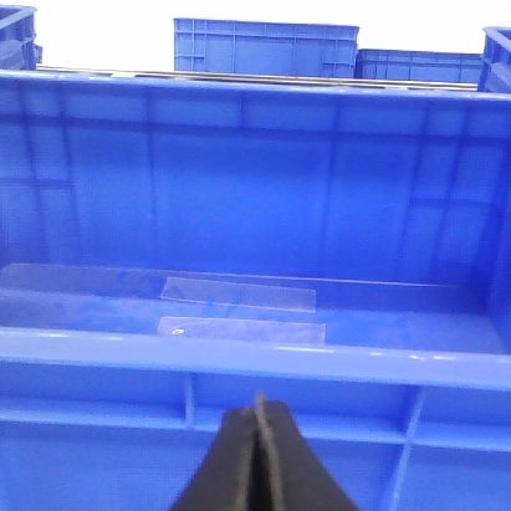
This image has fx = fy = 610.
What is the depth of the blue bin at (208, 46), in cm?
140.8
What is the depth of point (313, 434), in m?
0.19
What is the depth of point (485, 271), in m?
0.49
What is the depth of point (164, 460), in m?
0.20
